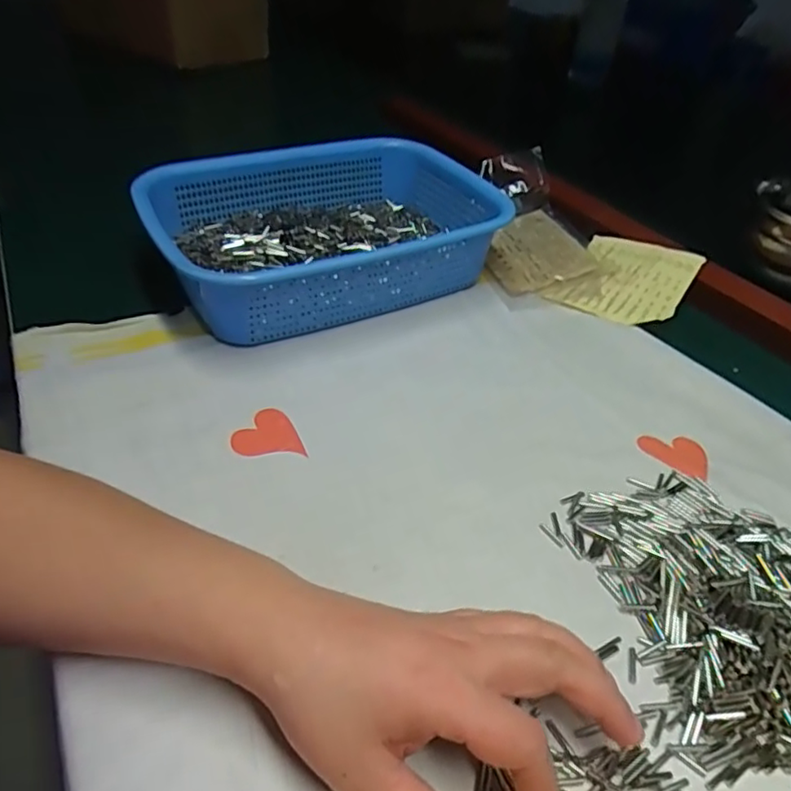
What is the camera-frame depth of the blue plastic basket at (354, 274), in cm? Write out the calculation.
Opposite edges: (163, 257), (515, 210)
Actual size across the line of sight ≈ 32.1 cm
Size in the image = √((515 - 163)² + (257 - 210)²) = 355 px
Focal length ≈ 600 px
Distance from the camera = focal length · actual size / size in the image = 600 · 32.1 / 355 = 54.3 cm
